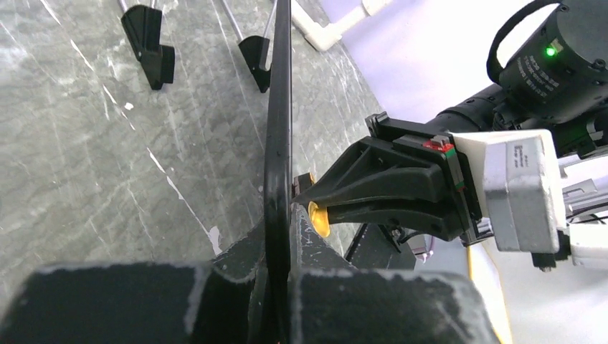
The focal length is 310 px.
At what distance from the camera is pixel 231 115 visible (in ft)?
1.114

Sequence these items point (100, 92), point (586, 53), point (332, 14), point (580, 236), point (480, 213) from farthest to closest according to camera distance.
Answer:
point (332, 14)
point (100, 92)
point (480, 213)
point (586, 53)
point (580, 236)

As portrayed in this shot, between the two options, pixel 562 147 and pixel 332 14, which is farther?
pixel 332 14

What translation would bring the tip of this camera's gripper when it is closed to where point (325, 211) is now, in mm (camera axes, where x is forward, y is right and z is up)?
(97, 24, -13)

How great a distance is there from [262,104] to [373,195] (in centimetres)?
22.5

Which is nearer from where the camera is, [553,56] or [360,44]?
[553,56]

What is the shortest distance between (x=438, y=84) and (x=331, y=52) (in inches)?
10.82

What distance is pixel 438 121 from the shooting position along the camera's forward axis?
22.5cm

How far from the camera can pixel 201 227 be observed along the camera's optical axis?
25.7 cm

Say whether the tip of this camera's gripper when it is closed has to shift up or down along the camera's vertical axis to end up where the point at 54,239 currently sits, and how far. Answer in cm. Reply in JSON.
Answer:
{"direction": "down", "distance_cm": 2.1}

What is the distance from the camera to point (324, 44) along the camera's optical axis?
568mm

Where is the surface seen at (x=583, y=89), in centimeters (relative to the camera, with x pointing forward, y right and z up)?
(16.7, 15.3, 4.6)

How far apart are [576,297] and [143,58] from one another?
1153 mm

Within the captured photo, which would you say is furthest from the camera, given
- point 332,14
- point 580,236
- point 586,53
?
point 332,14

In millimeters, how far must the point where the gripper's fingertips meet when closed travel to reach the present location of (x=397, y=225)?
105

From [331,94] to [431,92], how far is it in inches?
12.52

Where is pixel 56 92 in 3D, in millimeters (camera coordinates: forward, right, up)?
(213, -172, 57)

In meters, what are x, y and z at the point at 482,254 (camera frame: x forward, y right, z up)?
(0.896, 0.525, -0.236)

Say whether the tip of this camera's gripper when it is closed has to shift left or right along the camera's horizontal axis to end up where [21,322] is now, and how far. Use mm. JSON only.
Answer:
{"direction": "left", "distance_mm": 22}

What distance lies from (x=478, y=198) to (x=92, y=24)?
32.1 cm

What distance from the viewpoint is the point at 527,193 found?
0.129 meters

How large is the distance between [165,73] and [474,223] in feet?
0.869

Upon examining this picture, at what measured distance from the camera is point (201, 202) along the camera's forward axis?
26.7cm

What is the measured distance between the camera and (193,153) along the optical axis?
0.280m

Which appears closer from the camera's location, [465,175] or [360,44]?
[465,175]

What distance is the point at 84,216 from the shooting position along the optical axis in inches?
7.74

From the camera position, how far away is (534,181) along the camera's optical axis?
0.128 metres
